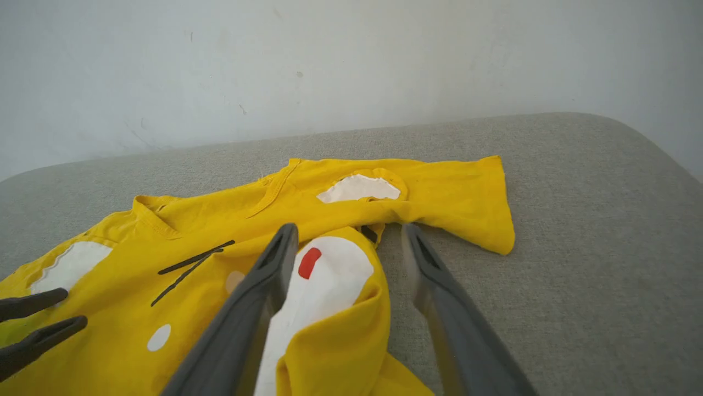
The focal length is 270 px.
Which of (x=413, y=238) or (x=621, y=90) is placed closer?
(x=413, y=238)

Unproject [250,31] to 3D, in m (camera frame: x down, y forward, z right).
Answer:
(-0.243, 0.401, -0.143)

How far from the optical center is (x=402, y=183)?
0.25 meters

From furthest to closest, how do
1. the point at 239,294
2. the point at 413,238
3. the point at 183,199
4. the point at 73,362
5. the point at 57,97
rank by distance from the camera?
the point at 57,97
the point at 183,199
the point at 73,362
the point at 413,238
the point at 239,294

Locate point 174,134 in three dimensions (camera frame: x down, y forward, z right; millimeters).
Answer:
(-125, 551, -351)

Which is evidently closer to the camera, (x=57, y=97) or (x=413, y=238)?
(x=413, y=238)

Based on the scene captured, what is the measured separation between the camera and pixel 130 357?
171mm

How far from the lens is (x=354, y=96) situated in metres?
0.45

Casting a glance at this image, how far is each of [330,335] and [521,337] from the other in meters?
0.12

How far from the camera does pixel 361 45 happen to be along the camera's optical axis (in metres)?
0.40

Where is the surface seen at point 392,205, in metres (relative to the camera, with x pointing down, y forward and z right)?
(0.007, 0.200, 0.033)

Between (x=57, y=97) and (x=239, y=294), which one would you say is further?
(x=57, y=97)

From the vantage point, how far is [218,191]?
303 millimetres

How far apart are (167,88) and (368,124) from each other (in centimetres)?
36.3

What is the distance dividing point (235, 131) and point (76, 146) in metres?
0.42

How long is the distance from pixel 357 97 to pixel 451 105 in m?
0.15

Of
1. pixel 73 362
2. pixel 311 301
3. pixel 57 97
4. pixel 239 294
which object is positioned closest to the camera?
pixel 239 294

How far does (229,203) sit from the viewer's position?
270 mm

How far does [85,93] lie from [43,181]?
0.19 m

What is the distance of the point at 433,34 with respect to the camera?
0.38m

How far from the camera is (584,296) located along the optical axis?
0.17m

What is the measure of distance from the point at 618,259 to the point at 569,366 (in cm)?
9.2

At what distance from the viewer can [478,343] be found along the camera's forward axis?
0.06 metres
